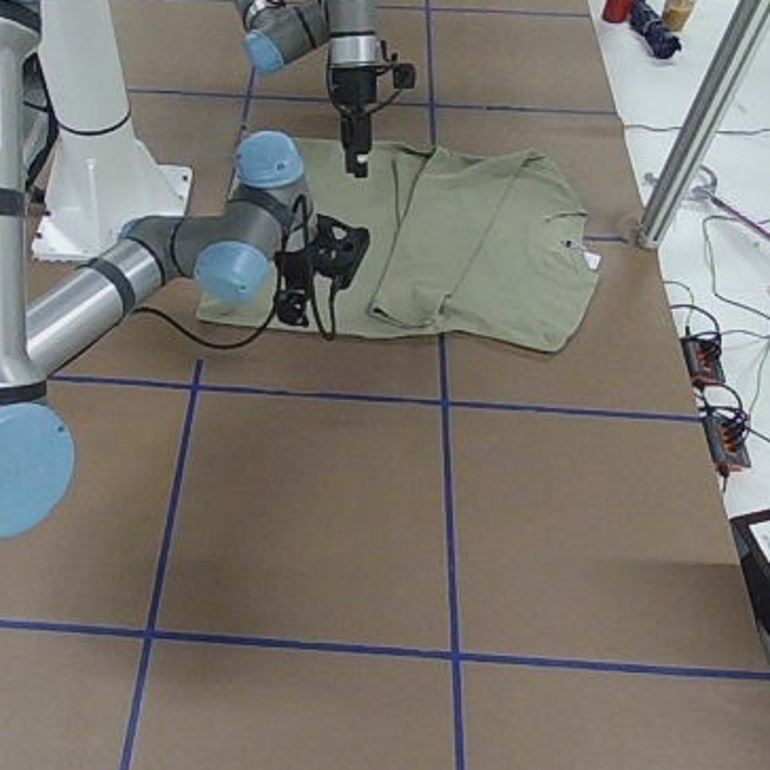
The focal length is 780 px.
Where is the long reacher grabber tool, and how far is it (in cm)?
(705, 191), 167.9 cm
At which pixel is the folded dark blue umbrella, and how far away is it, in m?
(646, 20), 2.033 m
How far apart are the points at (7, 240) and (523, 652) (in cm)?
78.7
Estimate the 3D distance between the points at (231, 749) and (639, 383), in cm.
84.0
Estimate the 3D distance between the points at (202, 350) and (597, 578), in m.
0.699
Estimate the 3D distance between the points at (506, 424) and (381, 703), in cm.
47.8
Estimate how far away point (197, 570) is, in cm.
107.0
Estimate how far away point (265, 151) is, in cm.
89.3
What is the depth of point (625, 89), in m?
1.912
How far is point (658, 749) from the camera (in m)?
0.939
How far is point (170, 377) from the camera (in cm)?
126.4
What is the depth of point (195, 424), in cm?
121.4
